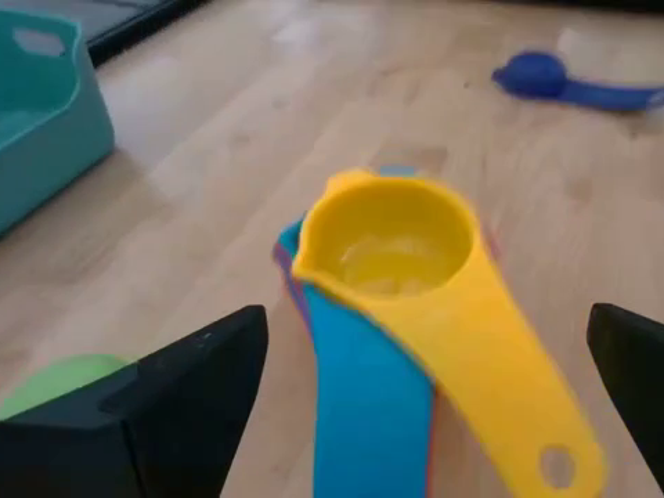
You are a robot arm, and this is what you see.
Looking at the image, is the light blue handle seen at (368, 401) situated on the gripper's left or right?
left
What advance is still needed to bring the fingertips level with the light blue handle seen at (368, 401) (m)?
0.011 m
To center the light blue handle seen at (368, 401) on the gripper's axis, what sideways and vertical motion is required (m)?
left: 0.015 m and down: 0.029 m
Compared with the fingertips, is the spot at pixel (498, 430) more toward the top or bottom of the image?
bottom
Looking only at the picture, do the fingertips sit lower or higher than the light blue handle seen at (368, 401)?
higher
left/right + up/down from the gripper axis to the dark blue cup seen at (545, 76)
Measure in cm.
right: 11.0 cm and up: 6.6 cm
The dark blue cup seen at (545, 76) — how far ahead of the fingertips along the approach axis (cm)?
26.4 cm
